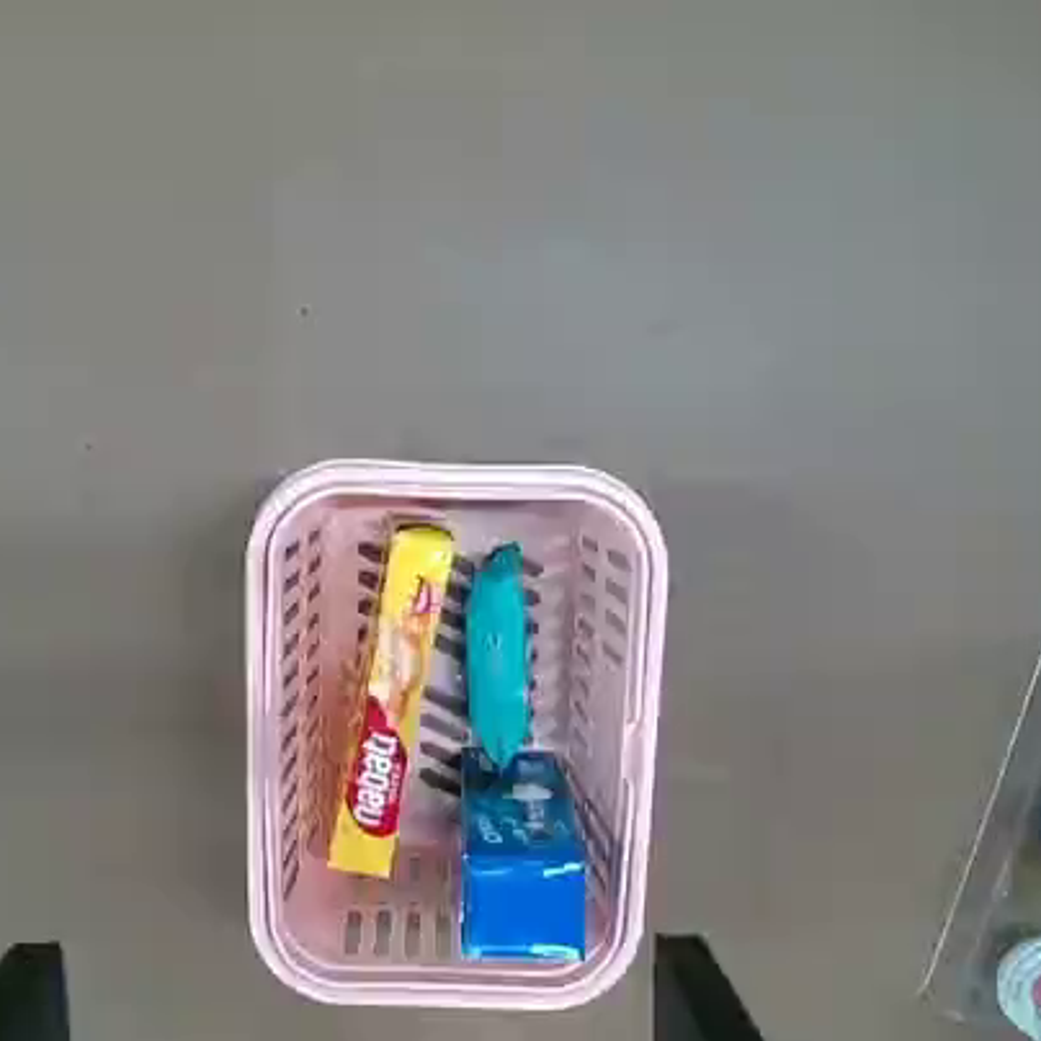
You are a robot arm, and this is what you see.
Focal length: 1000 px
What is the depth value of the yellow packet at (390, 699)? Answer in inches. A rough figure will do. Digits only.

21

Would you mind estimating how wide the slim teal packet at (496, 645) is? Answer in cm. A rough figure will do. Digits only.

4

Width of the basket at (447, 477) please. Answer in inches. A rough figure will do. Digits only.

8

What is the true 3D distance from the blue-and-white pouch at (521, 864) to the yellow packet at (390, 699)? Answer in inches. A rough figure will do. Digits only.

5

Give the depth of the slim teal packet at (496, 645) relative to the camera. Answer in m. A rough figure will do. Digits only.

0.59

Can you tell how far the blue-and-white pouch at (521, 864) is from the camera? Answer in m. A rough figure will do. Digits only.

0.48

